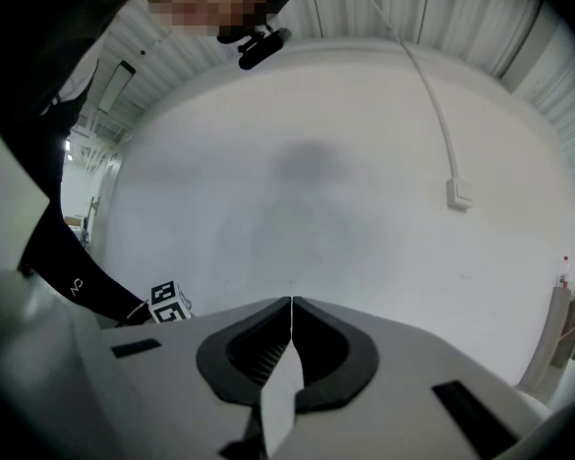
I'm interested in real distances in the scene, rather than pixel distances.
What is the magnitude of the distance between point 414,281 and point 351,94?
29.88 inches

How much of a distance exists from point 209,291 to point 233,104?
0.97 meters

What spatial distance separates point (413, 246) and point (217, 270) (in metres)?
0.68

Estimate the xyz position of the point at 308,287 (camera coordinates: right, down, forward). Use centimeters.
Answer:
(6.3, 17.8, 44.2)

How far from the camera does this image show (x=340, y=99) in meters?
0.49

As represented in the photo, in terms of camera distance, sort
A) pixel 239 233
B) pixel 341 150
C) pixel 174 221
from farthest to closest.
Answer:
pixel 174 221, pixel 239 233, pixel 341 150

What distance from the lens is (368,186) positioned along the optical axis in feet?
1.39

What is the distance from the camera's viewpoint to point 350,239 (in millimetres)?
422

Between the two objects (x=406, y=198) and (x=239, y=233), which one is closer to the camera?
(x=406, y=198)

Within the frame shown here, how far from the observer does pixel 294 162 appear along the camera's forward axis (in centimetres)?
50.9

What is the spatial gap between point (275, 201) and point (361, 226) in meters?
0.29

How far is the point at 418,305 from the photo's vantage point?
0.33 m

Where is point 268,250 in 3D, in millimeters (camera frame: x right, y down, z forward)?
(-63, 68, 496)

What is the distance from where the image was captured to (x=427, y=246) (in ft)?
1.13

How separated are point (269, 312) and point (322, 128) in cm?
61.5

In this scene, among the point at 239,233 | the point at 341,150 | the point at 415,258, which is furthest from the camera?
the point at 239,233

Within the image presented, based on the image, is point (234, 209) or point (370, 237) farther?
point (234, 209)

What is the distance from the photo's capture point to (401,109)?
403 mm

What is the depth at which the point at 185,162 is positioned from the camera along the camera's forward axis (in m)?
0.72

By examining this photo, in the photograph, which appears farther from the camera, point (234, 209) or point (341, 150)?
point (234, 209)

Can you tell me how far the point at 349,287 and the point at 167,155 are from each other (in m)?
1.28

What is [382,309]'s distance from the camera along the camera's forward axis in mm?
364

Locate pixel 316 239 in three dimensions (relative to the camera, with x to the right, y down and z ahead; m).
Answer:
(0.091, 0.029, 0.453)
